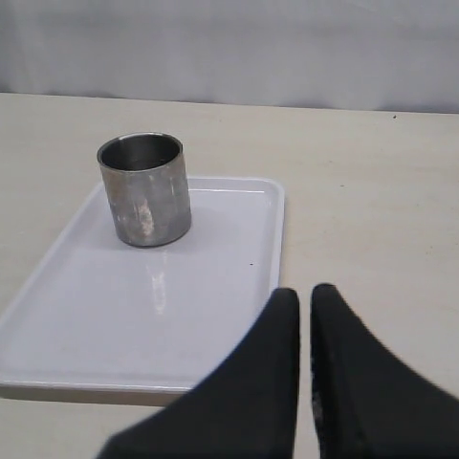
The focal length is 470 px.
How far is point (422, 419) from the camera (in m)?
0.063
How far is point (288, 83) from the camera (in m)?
0.711
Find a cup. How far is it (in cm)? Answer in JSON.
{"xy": [160, 198], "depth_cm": 40.9}
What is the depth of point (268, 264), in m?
0.414
